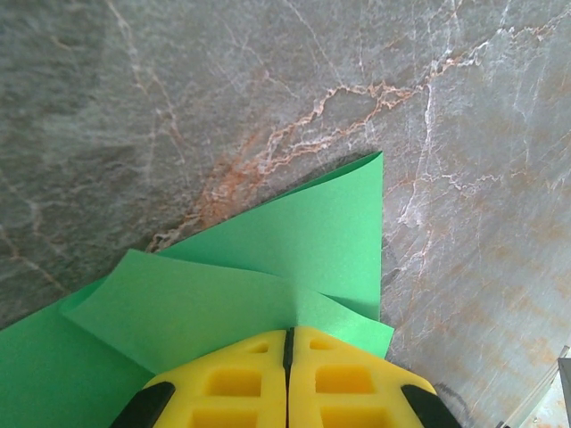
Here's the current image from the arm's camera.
At what distance from the camera does the surface at (382,246) appear? -> 106 mm
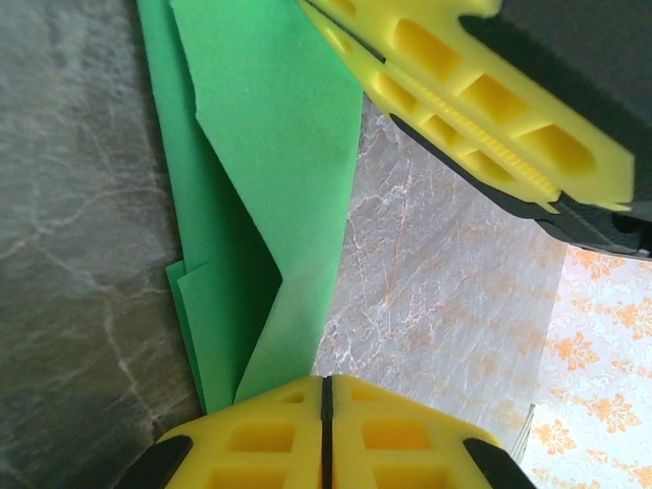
At what distance from the camera does the surface at (442,120) appear? -> 77 mm
